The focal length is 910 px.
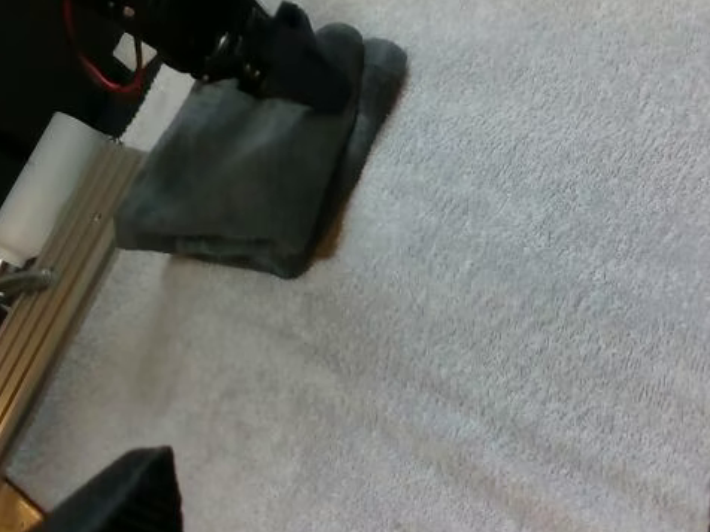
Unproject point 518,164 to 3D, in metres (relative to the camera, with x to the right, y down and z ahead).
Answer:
(0.087, -0.054, 0.484)

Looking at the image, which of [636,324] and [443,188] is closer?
[636,324]

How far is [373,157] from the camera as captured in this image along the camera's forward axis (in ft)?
1.835

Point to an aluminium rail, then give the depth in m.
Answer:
(23, 358), 0.699 m

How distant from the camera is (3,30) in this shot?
1.128 metres

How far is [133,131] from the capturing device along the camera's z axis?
744 mm

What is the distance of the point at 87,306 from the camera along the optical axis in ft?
2.279

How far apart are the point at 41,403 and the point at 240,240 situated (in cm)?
23.4

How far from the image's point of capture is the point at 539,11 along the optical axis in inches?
20.48

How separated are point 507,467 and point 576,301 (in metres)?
0.084

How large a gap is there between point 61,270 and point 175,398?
0.194 metres

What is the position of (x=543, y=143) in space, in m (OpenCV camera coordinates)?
(0.100, -0.065, 0.478)

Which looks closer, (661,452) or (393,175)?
(661,452)

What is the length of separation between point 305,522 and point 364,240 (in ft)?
0.539

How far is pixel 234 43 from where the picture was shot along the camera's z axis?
480mm

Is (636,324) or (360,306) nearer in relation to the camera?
(636,324)

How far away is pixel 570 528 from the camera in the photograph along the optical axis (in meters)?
0.380

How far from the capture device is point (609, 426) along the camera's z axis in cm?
38.9
